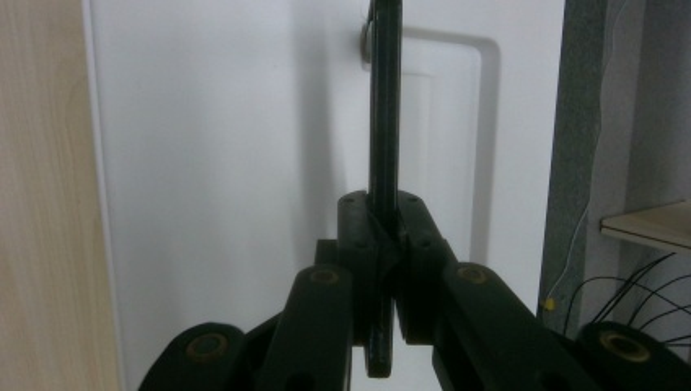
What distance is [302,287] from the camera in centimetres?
6.7

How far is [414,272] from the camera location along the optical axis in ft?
0.246

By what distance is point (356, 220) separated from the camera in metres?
0.091

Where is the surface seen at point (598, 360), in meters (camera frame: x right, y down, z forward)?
(0.037, 0.024, 0.052)

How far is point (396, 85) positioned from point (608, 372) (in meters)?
0.072

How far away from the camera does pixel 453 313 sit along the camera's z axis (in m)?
0.063

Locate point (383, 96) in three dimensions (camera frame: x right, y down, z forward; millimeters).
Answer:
(10, -26, 92)

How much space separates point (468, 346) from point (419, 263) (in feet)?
0.070

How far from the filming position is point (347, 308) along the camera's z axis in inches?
2.42

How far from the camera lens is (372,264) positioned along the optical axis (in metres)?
0.078

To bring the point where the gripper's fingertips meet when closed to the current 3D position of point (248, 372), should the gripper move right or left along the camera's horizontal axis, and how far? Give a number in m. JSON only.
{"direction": "left", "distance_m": 0.024}

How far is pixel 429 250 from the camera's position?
77mm

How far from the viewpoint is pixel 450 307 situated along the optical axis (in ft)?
0.213

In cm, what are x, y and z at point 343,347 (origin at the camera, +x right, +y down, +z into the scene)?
(0.0, 2.3, 5.3)

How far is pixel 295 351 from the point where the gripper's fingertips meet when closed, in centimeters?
6.4

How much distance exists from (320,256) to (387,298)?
0.020 metres

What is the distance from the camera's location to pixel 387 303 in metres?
0.088

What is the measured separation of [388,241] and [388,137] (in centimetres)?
2.8

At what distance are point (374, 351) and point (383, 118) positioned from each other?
0.200 feet

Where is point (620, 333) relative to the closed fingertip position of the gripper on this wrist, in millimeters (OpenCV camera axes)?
(35, 16, -56)
